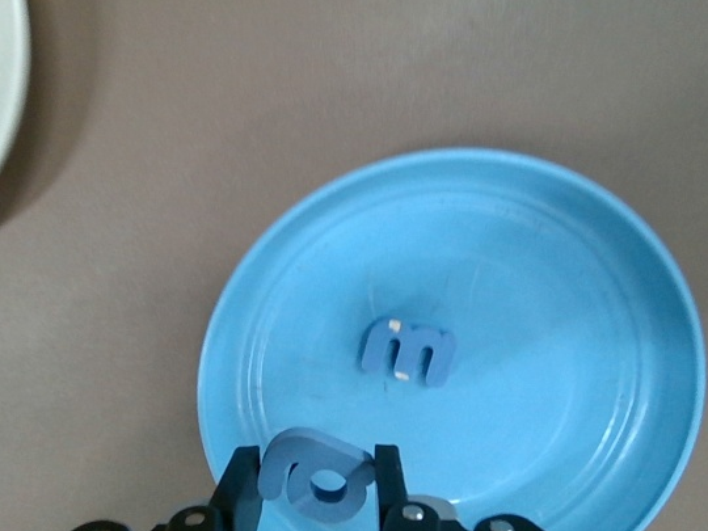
Question: Should the operator aim the camera further right or left to frame the blue plate seen at (563, 417) in the middle?
Answer: Right

Question: Standing equally far from each, which of the chunky blue round-looped toy letter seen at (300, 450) or the blue plate seen at (563, 417) would call for the shorter focal length to fill the shot?
Answer: The blue plate

Question: Say the blue plate seen at (563, 417) is blown rightward. Does it drift toward the edge or the middle of the image?
Answer: The edge

Question: Suppose the chunky blue round-looped toy letter and the blue plate seen at (563, 417) traded containers that were each made to measure. Which would end up not fitting, the blue plate seen at (563, 417) or the chunky blue round-looped toy letter?
Answer: The blue plate

